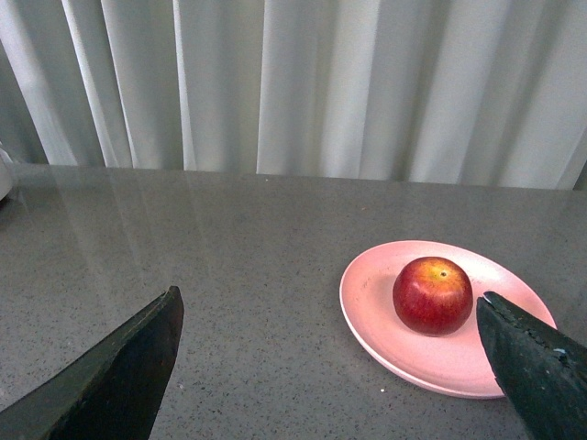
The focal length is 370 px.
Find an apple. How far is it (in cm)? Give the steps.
Location: (433, 291)
Endpoints: (393, 296), (472, 296)
Span in the image = 472 - 393 = 79 px
True span ≈ 7.8 cm
Distance from the camera = focal length · true span / span in the image = 370 · 7.8 / 79 = 36.5 cm
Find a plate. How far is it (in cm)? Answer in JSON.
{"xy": [437, 370], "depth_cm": 35.0}
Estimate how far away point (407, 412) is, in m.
0.316
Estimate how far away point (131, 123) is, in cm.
70.2
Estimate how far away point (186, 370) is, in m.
0.351
